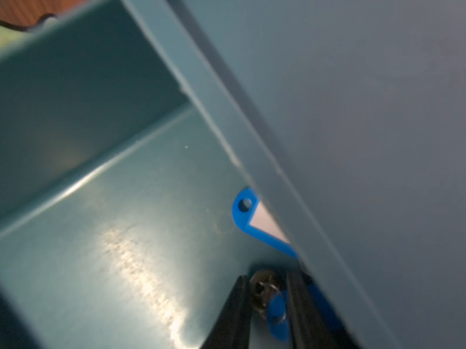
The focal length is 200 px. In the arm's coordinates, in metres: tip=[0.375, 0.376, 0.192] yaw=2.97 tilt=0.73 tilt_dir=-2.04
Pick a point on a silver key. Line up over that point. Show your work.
Silver key: pixel (262, 290)
Going straight down, the gripper lands at: (259, 286)
Error right in the image ≈ 0.002 m
Error up in the image ≈ -0.001 m
Image right, in the arm's axes = (cos(yaw), sin(yaw)) = (cos(2.97), sin(2.97)) = (-0.985, 0.171)
Image up, in the arm's axes = (-sin(yaw), cos(yaw)) = (-0.171, -0.985)
Move = error right × image right + error up × image up = 0.002 × (-0.985, 0.171) + (-0.001) × (-0.171, -0.985) = (-0.002, 0.001) m
Target = tip + move = (0.375, 0.376) + (-0.002, 0.001) = (0.373, 0.377) m
Distance to move = √((-0.002)² + 0.001²) = 0.002 m
Already lined up (within 0.02 m)? 0.002 < 0.02, so yes
